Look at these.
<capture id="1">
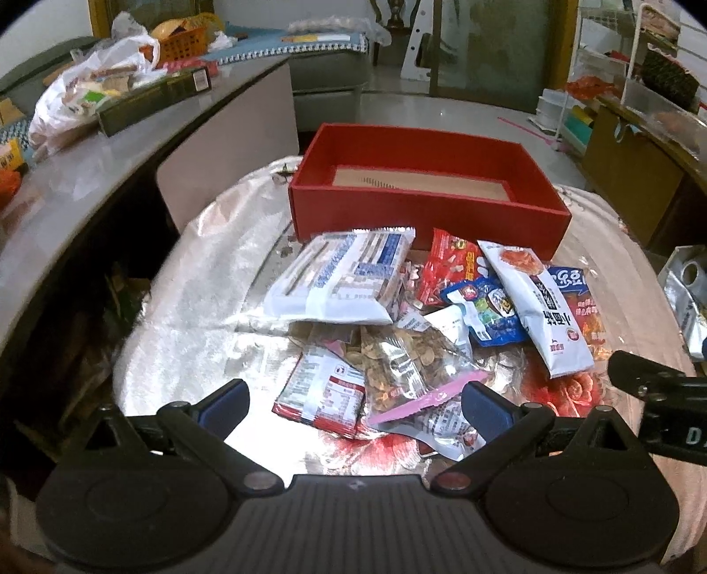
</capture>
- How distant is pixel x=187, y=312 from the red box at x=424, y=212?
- approx. 24.5 centimetres
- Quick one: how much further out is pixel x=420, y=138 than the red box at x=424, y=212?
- approx. 10.9 centimetres
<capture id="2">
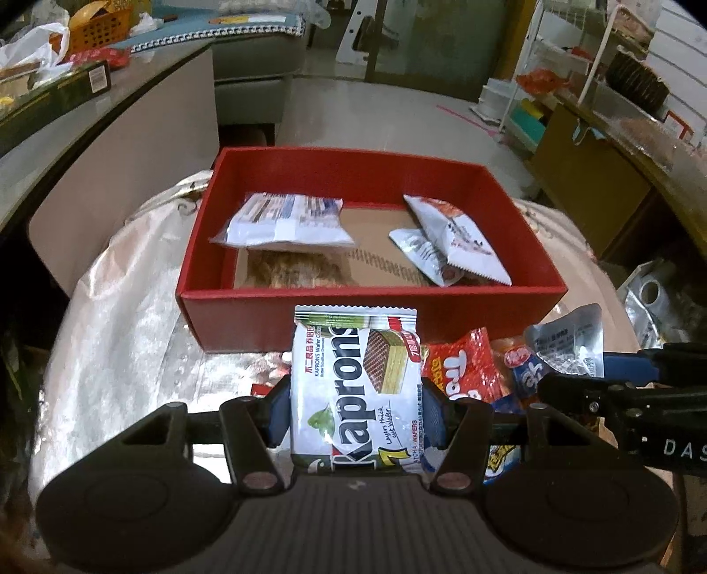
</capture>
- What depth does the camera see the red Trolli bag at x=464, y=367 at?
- approx. 22.9 centimetres
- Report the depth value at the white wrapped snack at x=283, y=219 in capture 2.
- approx. 23.1 centimetres
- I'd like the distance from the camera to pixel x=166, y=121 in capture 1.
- approx. 32.6 centimetres
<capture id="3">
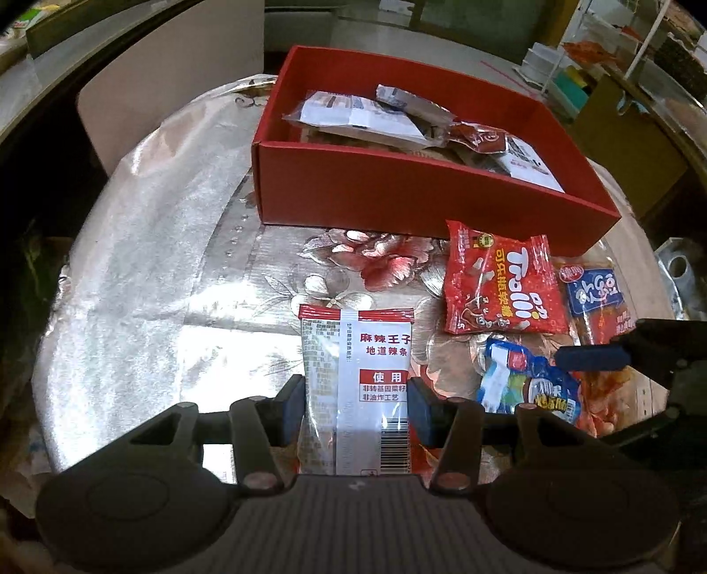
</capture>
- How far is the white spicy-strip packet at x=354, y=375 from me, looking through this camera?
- approx. 15.2 centimetres
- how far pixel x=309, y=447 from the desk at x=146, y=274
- approx. 15.5 centimetres
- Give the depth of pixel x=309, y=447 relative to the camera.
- approx. 14.1 centimetres
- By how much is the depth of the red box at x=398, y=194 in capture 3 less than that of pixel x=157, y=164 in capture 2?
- 18.5 centimetres
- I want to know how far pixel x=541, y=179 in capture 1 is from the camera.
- approx. 32.7 centimetres
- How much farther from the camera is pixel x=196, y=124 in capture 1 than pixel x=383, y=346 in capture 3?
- 17.9 centimetres
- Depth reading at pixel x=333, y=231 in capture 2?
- approx. 22.8 centimetres
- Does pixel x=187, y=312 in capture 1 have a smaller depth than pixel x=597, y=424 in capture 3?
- no
